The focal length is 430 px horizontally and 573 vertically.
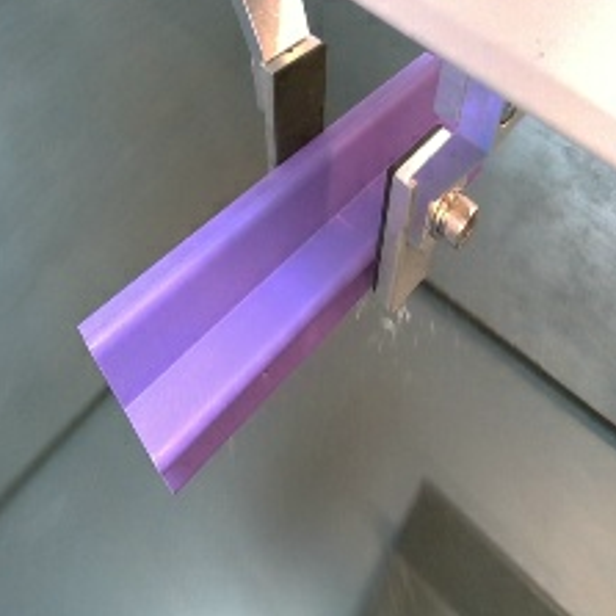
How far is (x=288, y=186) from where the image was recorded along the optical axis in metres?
0.133

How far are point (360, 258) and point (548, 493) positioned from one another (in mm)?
231

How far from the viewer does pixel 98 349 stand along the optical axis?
0.349 feet

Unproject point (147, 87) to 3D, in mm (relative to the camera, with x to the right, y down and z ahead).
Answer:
(-118, -123, 322)

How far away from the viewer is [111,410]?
1.025 feet

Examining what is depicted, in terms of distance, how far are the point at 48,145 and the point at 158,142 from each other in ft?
0.239

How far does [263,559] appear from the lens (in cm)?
26.7

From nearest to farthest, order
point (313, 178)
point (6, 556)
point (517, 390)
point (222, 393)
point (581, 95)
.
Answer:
1. point (581, 95)
2. point (222, 393)
3. point (313, 178)
4. point (6, 556)
5. point (517, 390)

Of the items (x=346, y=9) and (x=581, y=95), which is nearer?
(x=581, y=95)

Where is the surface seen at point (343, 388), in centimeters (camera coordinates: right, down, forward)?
(2.7, 4.4, 31.9)

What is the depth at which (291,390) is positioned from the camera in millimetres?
319

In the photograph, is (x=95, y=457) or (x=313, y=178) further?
(x=95, y=457)

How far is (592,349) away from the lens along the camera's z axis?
0.298 meters

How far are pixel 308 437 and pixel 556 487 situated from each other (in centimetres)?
16.9

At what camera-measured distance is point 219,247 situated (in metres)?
0.119

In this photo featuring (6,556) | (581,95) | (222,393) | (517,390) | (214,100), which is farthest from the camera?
(214,100)

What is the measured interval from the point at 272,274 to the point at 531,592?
7.82 inches

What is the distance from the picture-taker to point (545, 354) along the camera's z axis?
31.1 cm

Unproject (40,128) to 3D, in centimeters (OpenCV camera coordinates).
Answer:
(-17.6, -8.8, 28.5)

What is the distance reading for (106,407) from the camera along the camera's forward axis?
0.314 metres

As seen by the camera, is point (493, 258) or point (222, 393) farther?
point (493, 258)

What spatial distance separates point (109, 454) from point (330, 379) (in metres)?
0.160

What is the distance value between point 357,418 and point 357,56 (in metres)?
0.229
